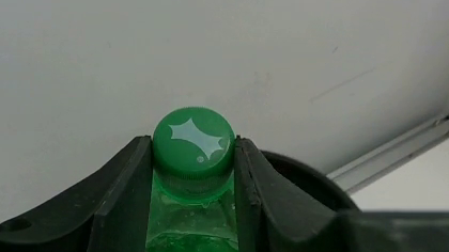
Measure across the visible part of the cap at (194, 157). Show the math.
True span: about 3.2 cm
Edge pixels: (194, 107), (194, 200)
Apparent span = 200 - 107 = 93 px
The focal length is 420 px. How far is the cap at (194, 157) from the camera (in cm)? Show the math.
Depth = focal length * true span / apparent span = 420 * 3.2 / 93 = 14.5 cm
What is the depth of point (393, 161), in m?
0.692
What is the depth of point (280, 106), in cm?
56.0
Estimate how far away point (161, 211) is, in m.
0.173
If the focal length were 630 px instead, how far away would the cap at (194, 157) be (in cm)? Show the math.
Depth = focal length * true span / apparent span = 630 * 3.2 / 93 = 21.7 cm
